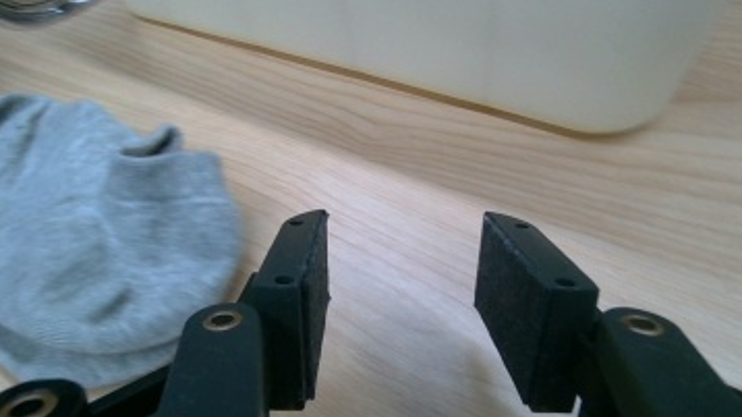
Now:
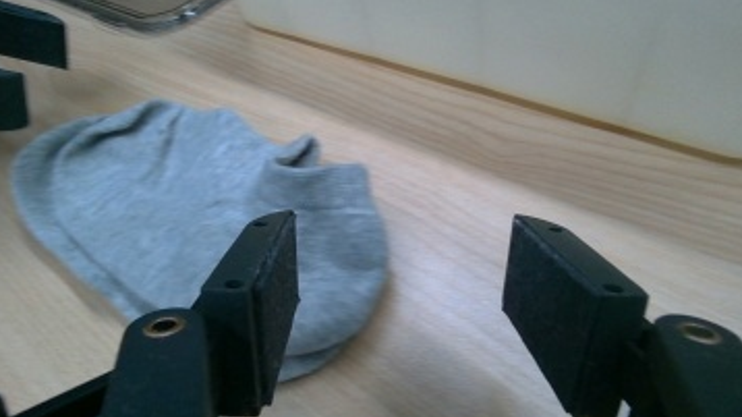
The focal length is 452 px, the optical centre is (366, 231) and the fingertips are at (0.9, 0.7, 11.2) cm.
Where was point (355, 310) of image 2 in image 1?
[198, 300]
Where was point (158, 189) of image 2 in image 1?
[13, 188]
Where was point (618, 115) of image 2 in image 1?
[480, 95]
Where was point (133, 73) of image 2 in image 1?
[4, 67]
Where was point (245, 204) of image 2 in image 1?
[97, 198]
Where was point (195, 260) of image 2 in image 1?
[29, 259]
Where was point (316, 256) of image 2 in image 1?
[169, 248]
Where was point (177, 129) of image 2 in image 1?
[40, 124]
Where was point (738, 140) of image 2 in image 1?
[586, 115]
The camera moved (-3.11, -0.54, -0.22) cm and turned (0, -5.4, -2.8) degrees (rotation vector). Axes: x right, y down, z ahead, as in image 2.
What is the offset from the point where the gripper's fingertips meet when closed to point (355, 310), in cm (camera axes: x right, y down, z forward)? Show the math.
Match in image 1: (198, 300)
Lens distortion: small
Without the rotation = (198, 300) rotated by (0, 5.4, 2.8) degrees = (242, 291)
Parallax in x = 242 - 355 = -113 px
Pixels from centre = 242 - 366 = -124 px
Depth = (focal length * move right - pixels from centre * move ahead) / parallax = (452 * (-3.11) - (-124) * (-0.22)) / (-113) = (-1405.72 - 27.28) / (-113) = -1433 / (-113) = 12.7 cm
Right of the camera = (x - centre x) * depth / focal length = (355 - 366) * 12.7 / 452 = -0.3 cm
Down from the camera = (y - centre y) * depth / focal length = (310 - 231) * 12.7 / 452 = 2.2 cm
Offset = (right, down, depth) - fingertips = (-0.3, 2.2, 12.7) - (0.9, 0.7, 11.2) = (-1.2, 1.5, 1.5) cm
Would the fingertips close on that exact spot? no
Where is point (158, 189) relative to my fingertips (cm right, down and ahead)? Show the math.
Match in image 1: (13, 188)
Lens distortion: small
Without the rotation = (13, 188) rotated by (0, 5.4, 2.8) degrees = (79, 176)
Parallax in x = 79 - 158 = -79 px
Pixels from centre = 79 - 366 = -287 px
Depth = (focal length * move right - pixels from centre * move ahead) / parallax = (452 * (-3.11) - (-287) * (-0.22)) / (-79) = (-1405.72 - 63.14) / (-79) = -1468.86 / (-79) = 18.6 cm
Right of the camera = (x - centre x) * depth / focal length = (158 - 366) * 18.6 / 452 = -8.6 cm
Down from the camera = (y - centre y) * depth / focal length = (189 - 231) * 18.6 / 452 = -1.7 cm
Offset = (right, down, depth) - fingertips = (-8.6, -1.7, 18.6) - (0.9, 0.7, 11.2) = (-9.5, -2.4, 7.4) cm
Would the fingertips close on that exact spot? no
